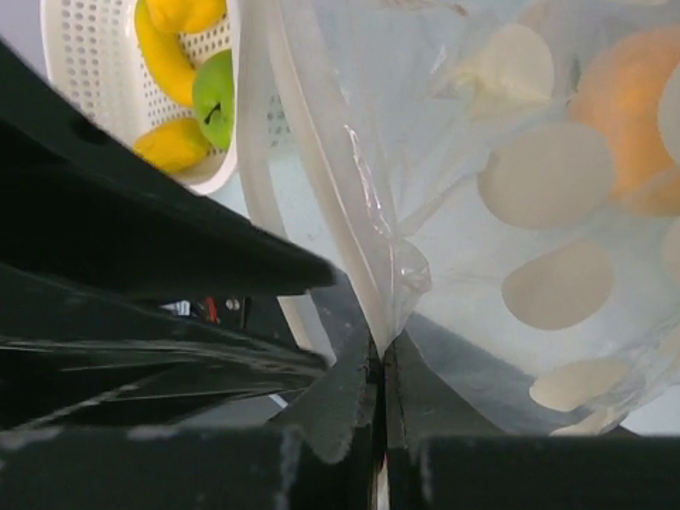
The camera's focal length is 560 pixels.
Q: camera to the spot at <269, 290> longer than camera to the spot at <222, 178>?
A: no
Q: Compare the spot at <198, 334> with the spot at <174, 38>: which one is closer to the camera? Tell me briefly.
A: Looks like the spot at <198, 334>.
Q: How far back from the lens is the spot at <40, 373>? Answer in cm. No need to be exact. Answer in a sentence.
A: It's roughly 15 centimetres from the lens.
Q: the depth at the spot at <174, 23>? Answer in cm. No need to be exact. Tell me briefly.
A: Roughly 48 centimetres.
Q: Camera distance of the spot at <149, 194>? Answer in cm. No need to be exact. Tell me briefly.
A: 16 centimetres or so.
